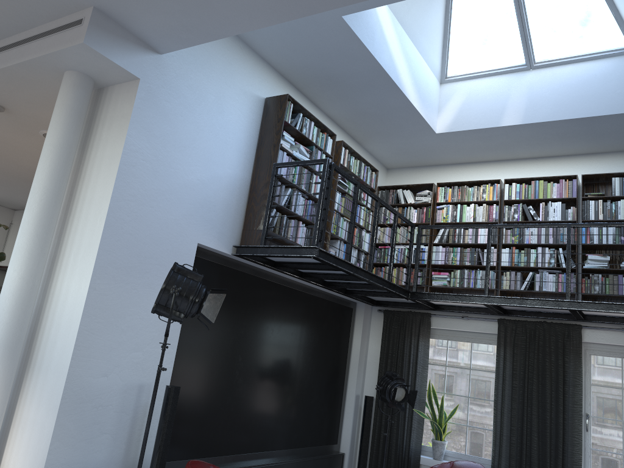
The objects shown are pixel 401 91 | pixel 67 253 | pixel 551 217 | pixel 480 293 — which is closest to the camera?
pixel 67 253

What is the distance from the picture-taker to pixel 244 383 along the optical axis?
547 centimetres

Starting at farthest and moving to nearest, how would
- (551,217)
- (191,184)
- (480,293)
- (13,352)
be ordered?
1. (480,293)
2. (551,217)
3. (191,184)
4. (13,352)

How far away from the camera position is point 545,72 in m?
6.32

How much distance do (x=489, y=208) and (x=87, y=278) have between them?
5.03 m

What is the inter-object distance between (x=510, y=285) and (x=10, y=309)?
5.32 meters

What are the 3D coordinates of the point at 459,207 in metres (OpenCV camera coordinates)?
(1.97, -0.06, 7.20)

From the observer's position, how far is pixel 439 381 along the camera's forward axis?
7.07 metres

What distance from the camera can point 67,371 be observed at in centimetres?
372

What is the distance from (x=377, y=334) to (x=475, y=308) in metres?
1.43

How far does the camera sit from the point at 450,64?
6810 millimetres

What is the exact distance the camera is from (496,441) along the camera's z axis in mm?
6297

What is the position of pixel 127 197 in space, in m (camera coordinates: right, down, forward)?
(-1.43, -0.12, 4.18)

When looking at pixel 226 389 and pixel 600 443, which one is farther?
pixel 600 443

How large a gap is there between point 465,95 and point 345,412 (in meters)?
4.42

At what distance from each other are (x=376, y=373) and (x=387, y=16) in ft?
15.1

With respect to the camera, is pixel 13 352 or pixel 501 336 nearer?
pixel 13 352

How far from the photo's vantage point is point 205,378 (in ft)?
16.4

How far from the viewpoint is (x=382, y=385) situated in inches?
255

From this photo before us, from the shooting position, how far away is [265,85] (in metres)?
5.71

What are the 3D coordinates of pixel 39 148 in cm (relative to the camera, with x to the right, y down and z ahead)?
(-322, -76, 640)

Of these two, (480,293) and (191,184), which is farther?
(480,293)

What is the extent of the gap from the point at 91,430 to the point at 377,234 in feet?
15.7
